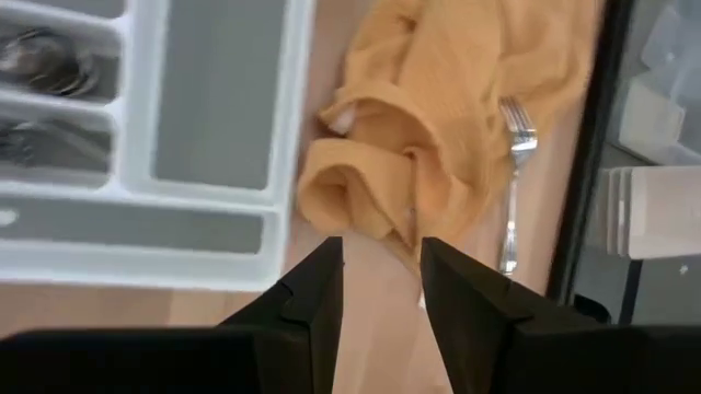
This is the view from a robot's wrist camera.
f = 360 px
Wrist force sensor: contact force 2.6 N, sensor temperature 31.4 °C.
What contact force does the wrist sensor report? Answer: A force of 2.6 N.
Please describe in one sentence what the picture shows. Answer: The picture shows a black gripper above a surface holding a crumpled orange cloth, a metal fork and a white tray with compartments.
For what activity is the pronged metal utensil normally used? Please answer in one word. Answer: Eating
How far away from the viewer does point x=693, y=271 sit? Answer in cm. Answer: ~181.3 cm
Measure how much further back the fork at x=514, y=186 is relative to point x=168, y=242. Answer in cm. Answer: ~8.0 cm
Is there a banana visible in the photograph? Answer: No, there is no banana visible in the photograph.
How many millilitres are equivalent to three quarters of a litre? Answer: Three quarters of a litre is equivalent to 750 millilitres.
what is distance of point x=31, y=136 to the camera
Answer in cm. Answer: ~26.0 cm
